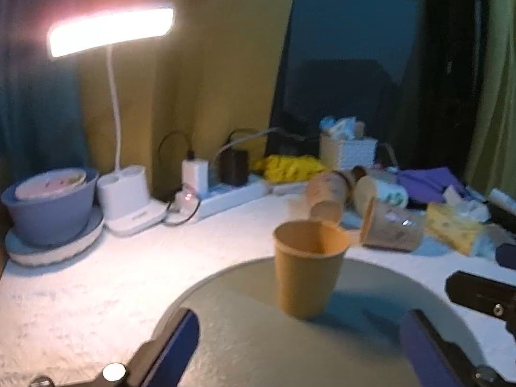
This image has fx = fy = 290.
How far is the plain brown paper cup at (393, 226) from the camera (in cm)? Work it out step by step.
Physical span ≈ 6.0 cm
Edges: (388, 248), (398, 207)
Span in pixels = sqrt((398 - 388)^2 + (248 - 207)^2) = 42 px
Depth = focal length * physical span / span in pixels = 290 * 6.0 / 42 = 41.4 cm
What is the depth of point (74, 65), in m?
0.275
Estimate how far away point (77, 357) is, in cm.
18.6
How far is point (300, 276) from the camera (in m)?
0.245
